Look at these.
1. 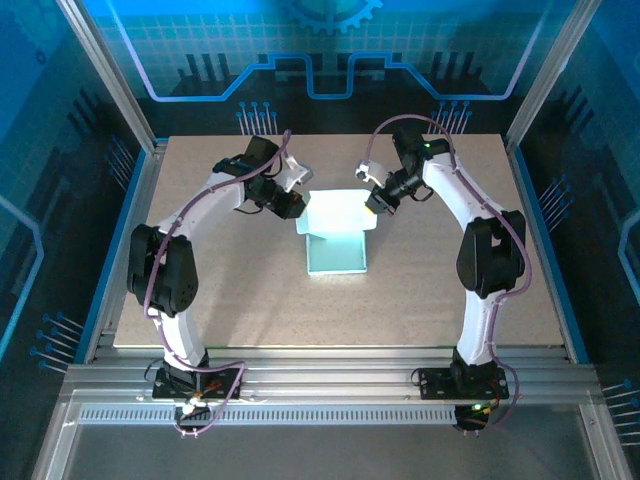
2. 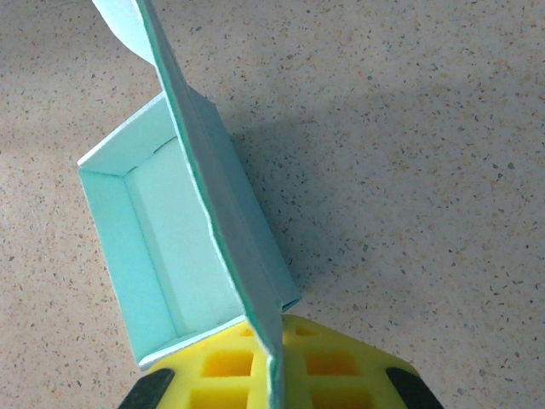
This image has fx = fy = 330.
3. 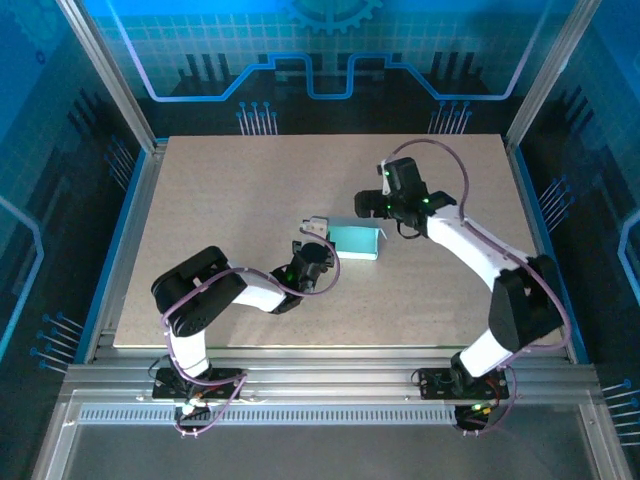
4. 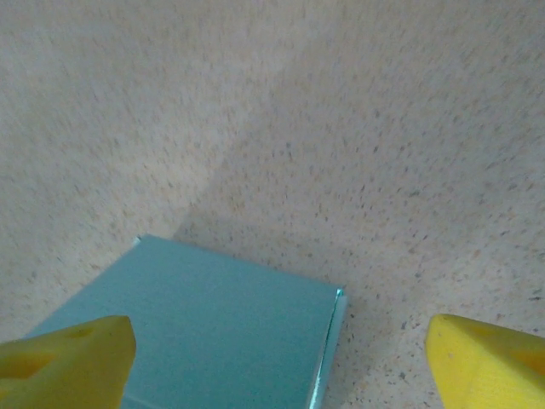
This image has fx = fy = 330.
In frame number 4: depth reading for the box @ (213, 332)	174 millimeters.
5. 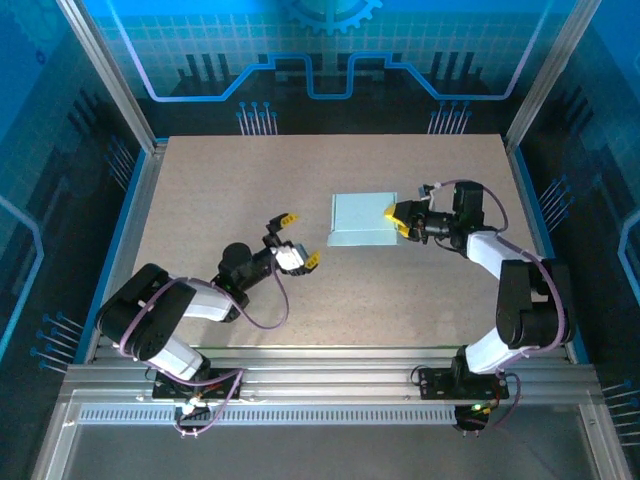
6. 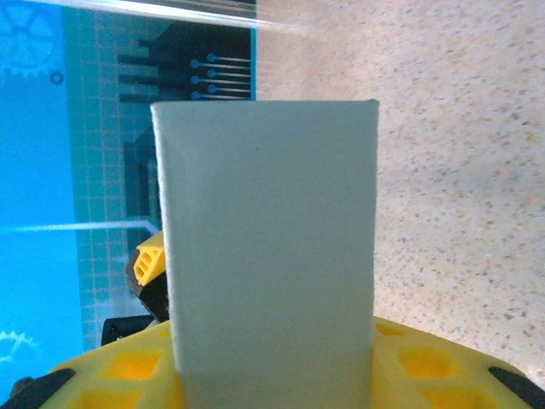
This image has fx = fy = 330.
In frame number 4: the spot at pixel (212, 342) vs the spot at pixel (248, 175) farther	The spot at pixel (248, 175).
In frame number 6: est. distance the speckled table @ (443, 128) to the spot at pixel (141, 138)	699 millimeters.
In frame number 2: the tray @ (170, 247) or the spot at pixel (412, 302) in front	The spot at pixel (412, 302).
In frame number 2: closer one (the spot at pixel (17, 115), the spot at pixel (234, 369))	The spot at pixel (234, 369).
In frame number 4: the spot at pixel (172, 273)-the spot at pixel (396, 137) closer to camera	The spot at pixel (172, 273).
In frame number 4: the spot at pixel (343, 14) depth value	313 millimeters.
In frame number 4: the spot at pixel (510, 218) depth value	235 millimeters.
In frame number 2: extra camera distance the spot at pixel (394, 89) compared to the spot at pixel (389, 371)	173 millimeters.
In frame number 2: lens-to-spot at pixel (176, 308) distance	243 millimeters.
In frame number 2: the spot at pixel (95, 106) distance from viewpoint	290 millimeters.
